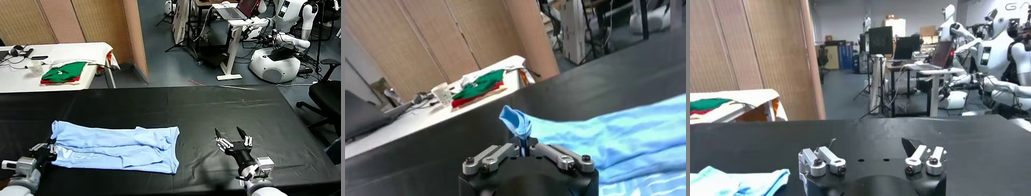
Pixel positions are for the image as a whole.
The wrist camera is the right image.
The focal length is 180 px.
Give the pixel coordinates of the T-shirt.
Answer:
(738, 181)

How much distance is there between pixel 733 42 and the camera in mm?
1813

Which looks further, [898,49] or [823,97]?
[823,97]

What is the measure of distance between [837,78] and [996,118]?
532.2 cm

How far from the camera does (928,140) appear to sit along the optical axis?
0.477 m

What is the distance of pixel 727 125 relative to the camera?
2.175 ft

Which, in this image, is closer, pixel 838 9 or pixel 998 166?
pixel 998 166

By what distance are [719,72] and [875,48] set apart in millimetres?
1813

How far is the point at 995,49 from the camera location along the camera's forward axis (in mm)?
1454

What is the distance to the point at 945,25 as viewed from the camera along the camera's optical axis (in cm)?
249.3

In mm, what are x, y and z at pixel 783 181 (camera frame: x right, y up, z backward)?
(-158, -163, -353)

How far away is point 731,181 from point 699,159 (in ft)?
0.632

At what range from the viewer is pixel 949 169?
0.371m

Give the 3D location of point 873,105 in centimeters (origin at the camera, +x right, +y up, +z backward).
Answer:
(18.3, -7.3, -268.2)

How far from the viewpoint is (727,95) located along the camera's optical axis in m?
1.041

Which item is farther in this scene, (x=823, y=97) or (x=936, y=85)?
(x=823, y=97)

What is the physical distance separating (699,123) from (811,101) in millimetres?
1369

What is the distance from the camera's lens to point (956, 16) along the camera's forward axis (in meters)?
6.557
